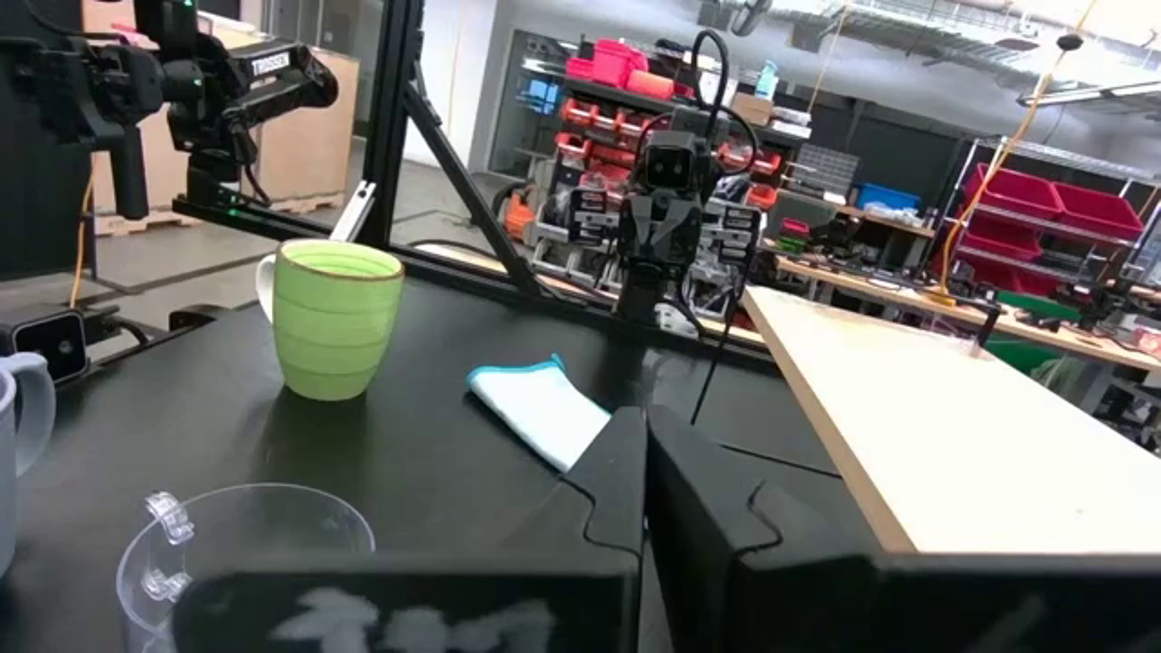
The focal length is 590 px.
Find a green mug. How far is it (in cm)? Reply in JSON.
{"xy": [329, 282], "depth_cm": 40.6}
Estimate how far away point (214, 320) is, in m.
0.533
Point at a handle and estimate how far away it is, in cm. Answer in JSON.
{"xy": [26, 365], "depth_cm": 25.6}
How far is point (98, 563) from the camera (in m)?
0.272
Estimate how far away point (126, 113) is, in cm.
54.5
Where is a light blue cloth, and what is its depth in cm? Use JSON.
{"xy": [541, 407], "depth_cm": 50.4}
